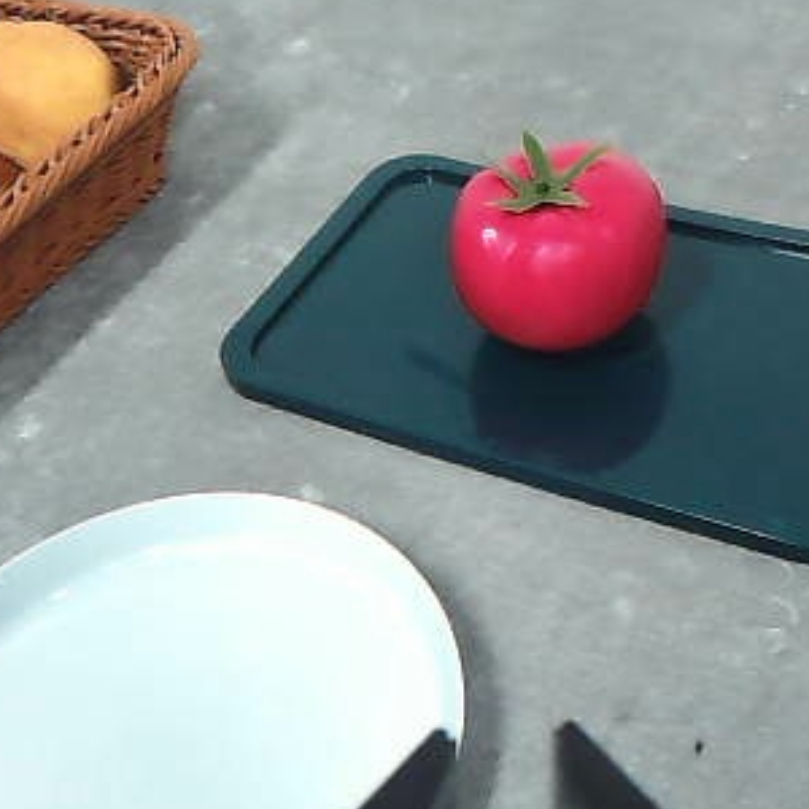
Question: Can you estimate how wide the tomato actually is? Answer in millimetres. Just the number.
Answer: 78

Question: How far away from the viewer does the tomato sit? Answer in millimetres. Just the number.
Answer: 429

